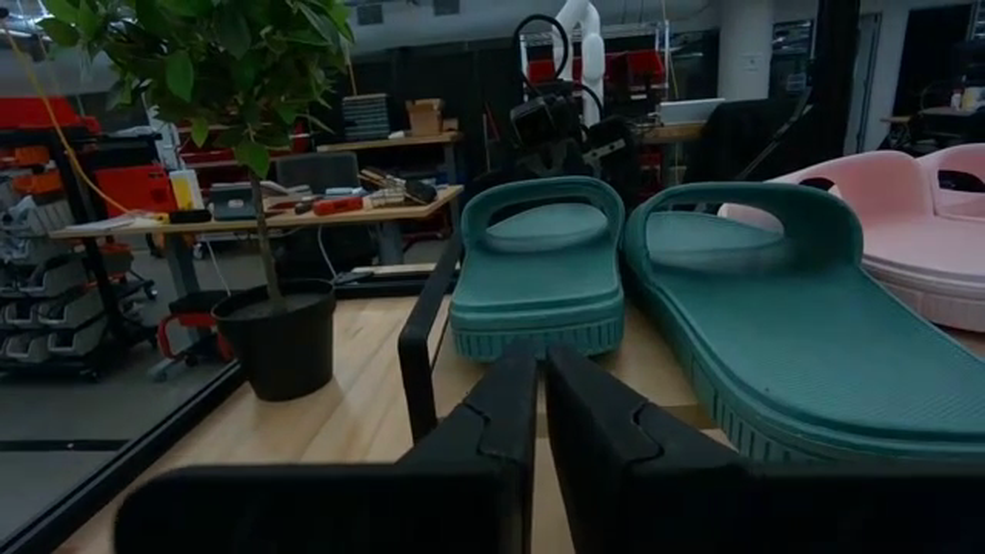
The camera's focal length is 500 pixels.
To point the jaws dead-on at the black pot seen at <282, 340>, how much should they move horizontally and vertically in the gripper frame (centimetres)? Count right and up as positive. [-22.2, -16.7]
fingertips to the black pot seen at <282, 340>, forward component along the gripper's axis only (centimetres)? 34.3
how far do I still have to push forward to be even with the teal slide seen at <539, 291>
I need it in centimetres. 10.2
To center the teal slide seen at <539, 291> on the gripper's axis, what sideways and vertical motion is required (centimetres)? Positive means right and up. [0.8, -2.1]
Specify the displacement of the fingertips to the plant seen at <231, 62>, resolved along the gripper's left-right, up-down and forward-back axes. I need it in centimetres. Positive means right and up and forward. [-22.9, 8.6, 34.6]
